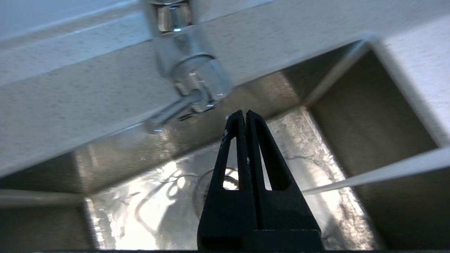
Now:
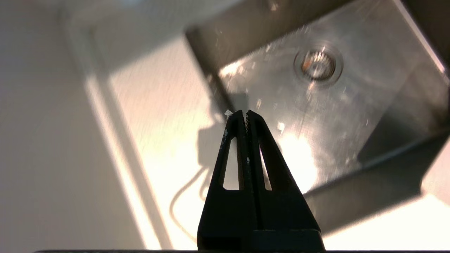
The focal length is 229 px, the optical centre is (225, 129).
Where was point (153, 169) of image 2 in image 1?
out of view
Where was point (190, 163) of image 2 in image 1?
out of view
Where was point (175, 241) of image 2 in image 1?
out of view
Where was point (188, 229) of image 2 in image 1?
out of view
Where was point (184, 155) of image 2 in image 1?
out of view
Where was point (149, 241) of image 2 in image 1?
out of view
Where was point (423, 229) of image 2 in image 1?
out of view
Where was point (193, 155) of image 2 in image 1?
out of view
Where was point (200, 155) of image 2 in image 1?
out of view
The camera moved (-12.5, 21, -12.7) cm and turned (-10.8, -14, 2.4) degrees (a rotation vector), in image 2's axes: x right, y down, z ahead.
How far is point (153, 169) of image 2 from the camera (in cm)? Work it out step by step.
Match in image 1: out of view, so can't triangulate
Estimated depth ≈ 38.9 cm
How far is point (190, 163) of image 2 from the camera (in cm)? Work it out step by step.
Match in image 1: out of view, so can't triangulate
Estimated depth ≈ 38.0 cm
